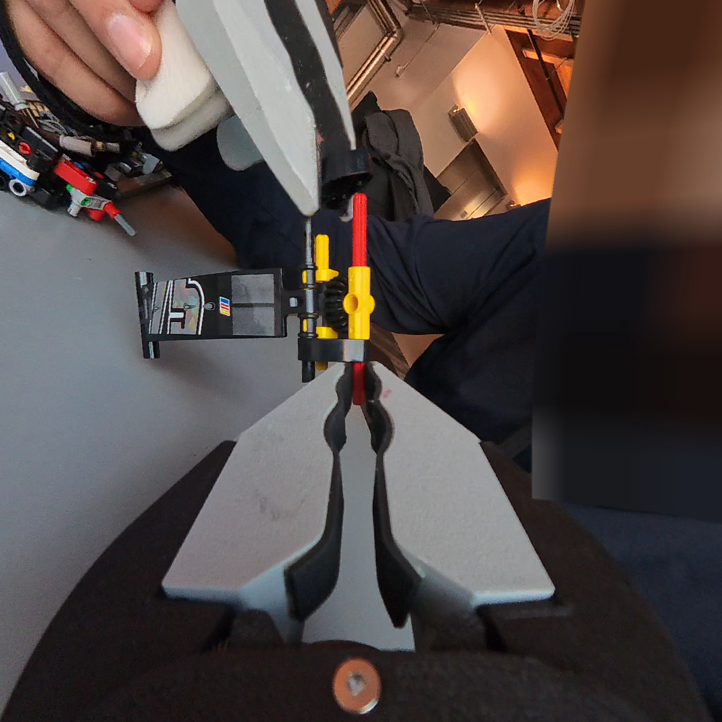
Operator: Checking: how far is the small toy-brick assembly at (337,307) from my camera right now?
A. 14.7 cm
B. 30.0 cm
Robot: A
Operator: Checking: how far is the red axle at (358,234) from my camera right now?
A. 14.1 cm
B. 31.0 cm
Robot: A
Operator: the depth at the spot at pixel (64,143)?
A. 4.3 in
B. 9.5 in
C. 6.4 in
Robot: B
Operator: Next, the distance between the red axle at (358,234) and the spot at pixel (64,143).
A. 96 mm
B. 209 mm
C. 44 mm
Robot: B
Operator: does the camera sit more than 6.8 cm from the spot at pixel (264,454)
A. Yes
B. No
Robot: A
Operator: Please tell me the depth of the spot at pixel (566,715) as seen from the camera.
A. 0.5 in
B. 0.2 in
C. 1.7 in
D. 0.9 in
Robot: C
